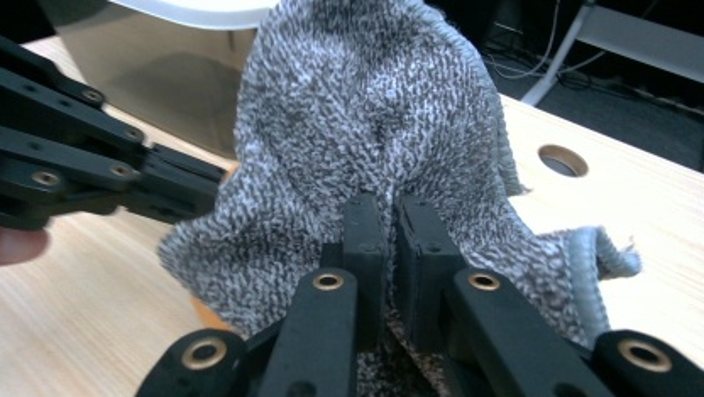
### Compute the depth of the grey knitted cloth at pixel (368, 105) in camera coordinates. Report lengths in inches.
4.4 in.

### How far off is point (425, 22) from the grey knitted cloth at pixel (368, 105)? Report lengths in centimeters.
3.3 cm.

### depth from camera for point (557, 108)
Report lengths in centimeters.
169.9 cm.

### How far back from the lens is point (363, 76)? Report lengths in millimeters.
114 mm.

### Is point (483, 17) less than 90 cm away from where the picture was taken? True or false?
False.

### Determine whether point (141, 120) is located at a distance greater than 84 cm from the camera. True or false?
False.

